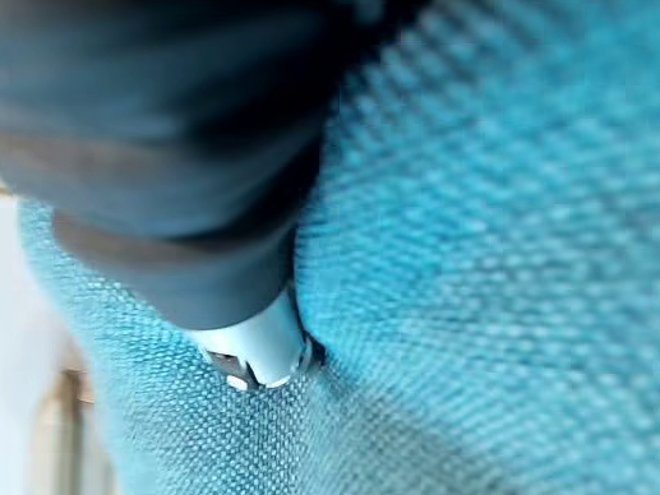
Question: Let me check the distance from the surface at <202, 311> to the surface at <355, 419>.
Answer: approx. 42 mm

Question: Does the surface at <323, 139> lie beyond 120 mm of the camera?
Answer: no

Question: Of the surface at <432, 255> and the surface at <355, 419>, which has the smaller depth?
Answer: the surface at <432, 255>

